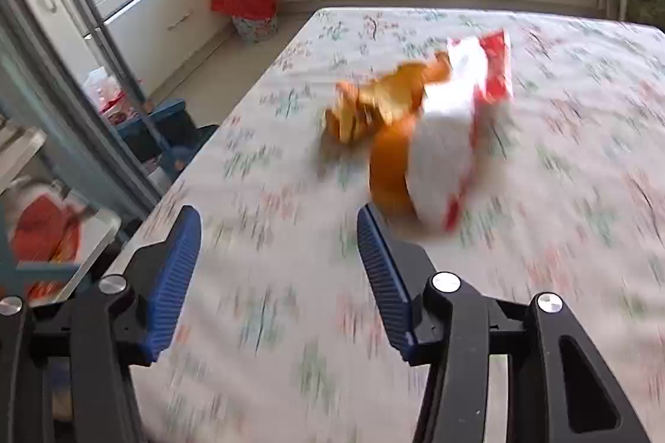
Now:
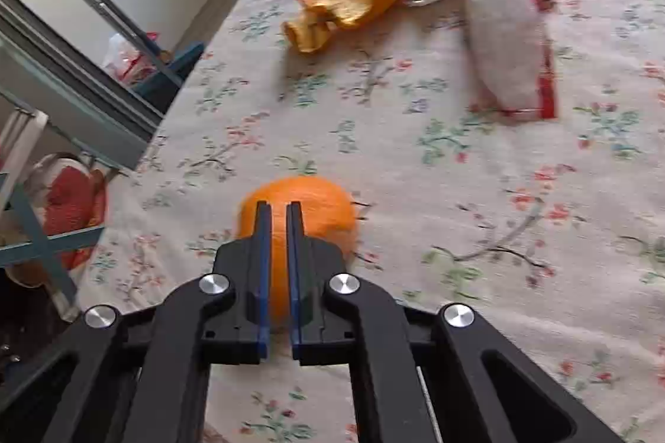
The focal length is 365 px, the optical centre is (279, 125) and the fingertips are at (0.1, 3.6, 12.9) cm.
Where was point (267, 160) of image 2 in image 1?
[307, 231]
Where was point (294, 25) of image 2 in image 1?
[335, 112]
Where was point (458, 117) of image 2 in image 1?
[484, 211]
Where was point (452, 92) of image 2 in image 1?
[479, 191]
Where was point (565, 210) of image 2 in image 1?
[567, 279]
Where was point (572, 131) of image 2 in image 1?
[571, 224]
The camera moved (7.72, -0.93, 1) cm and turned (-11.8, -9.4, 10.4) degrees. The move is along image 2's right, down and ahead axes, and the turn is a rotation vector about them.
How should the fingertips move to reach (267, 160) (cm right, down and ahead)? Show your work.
Match in image 1: (307, 231)
Lens distortion: small
Without the rotation = (307, 231) rotated by (11.8, 9.4, -10.4) degrees = (378, 143)
Shift in x = 378 - 267 = 111 px
Pixels from centre = 378 - 279 = 99 px
Depth = (focal length · move right - pixels from centre · move ahead) / shift = (365 · 7.72 - 99 · 1) / 111 = (2817.8 - 99) / 111 = 2718.8 / 111 = 24.5 cm
Right of the camera = (x - centre x) · depth / focal length = (267 - 279) · 24.5 / 365 = -0.8 cm
Down from the camera = (y - centre y) · depth / focal length = (160 - 125) · 24.5 / 365 = 2.3 cm
Offset = (right, down, depth) - fingertips = (-0.8, 2.3, 24.5) - (0.1, 3.6, 12.9) = (-0.9, -1.3, 11.6) cm
Between the fingers? no
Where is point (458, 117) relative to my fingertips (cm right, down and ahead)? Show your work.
Match in image 1: (484, 211)
Lens distortion: too large to triangulate
Depth ≈ 17.8 cm
Right of the camera ≈ 9.6 cm
Down from the camera ≈ -0.4 cm
Offset = (right, down, depth) - fingertips = (9.6, -0.4, 17.8) - (0.1, 3.6, 12.9) = (9.5, -4.0, 4.9) cm
Between the fingers? no
